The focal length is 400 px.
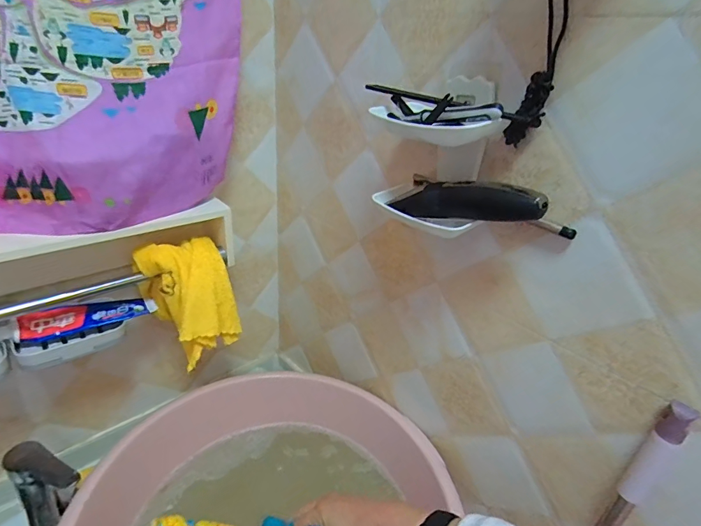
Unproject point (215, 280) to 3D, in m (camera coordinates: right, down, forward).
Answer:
(-0.199, 0.026, 0.587)

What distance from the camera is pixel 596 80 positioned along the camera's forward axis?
1.096 feet

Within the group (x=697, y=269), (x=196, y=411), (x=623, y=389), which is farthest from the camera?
(x=196, y=411)

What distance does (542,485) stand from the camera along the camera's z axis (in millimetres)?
487

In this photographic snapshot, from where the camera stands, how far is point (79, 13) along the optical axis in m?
0.433

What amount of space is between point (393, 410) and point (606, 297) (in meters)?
0.379

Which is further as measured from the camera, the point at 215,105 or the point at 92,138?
the point at 215,105

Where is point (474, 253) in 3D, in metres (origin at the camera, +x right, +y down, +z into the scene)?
(0.145, -0.012, 0.465)

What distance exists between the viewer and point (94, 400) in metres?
0.697

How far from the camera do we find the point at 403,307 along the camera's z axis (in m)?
0.589

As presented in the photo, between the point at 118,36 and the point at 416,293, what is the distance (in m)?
0.485

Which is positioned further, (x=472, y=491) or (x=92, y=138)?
(x=472, y=491)

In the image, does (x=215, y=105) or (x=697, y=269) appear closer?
(x=697, y=269)

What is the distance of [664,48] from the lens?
0.296 meters

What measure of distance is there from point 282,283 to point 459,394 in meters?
0.436

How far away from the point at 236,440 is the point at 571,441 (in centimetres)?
49.6

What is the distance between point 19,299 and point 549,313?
689 millimetres

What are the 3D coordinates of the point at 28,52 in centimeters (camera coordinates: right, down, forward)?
(-34.8, -22.8, 42.8)

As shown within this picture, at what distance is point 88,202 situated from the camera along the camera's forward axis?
0.468 meters

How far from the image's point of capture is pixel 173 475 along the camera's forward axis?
594mm

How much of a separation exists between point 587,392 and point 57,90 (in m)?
0.657

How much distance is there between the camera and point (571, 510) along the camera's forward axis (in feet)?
1.529

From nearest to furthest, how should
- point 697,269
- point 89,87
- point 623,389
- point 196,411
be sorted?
1. point 697,269
2. point 623,389
3. point 89,87
4. point 196,411
